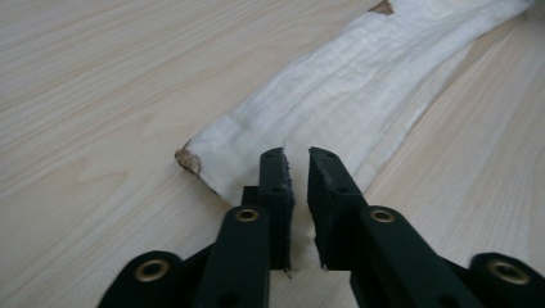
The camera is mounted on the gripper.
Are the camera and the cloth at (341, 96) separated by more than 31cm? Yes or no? No.
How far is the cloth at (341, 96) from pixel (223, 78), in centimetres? ~7.4cm.
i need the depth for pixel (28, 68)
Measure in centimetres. ~17.4cm.
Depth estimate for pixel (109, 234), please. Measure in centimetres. ~12.3cm.
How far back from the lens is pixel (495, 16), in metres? ~0.209m.
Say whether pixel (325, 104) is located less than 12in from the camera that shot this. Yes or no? Yes.
